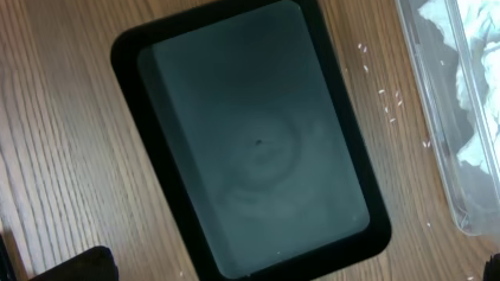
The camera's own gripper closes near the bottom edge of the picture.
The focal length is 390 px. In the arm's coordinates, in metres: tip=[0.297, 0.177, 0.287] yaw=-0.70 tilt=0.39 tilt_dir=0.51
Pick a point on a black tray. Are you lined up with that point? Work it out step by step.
Black tray: at (254, 144)
Spot straight below the gripper: (259, 139)
Gap right in the picture: about -0.005 m
Gap up in the picture: about -0.005 m
Picture right, in the arm's axes = (cos(yaw), sin(yaw)) = (cos(-0.70), sin(-0.70)) = (0.765, -0.644)
Picture up, in the arm's axes = (-sin(yaw), cos(yaw)) = (0.644, 0.765)
Move = gap right * picture right + gap up * picture up = -0.005 * (0.765, -0.644) + (-0.005) * (0.644, 0.765) = (-0.007, -0.001) m
New position = tip + move = (0.297, 0.177) + (-0.007, -0.001) = (0.290, 0.176) m
Length of the move = sqrt((-0.007)^2 + (-0.001)^2) = 0.007 m
Lined up (within 0.02 m)? 0.007 < 0.02, so yes
